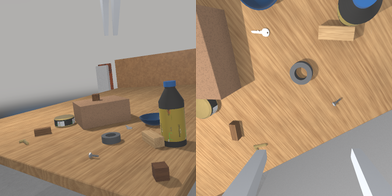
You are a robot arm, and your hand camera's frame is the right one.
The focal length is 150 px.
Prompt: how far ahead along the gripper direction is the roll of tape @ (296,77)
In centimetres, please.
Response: 28.9 centimetres

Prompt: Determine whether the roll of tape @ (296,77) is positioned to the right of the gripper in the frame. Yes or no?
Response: no

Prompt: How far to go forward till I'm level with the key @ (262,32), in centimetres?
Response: 30.9 centimetres

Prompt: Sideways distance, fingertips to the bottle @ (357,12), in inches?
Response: 2.6 inches right

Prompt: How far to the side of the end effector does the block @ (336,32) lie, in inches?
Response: 2.4 inches right

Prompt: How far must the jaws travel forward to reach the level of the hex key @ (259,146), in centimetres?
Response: 32.5 centimetres

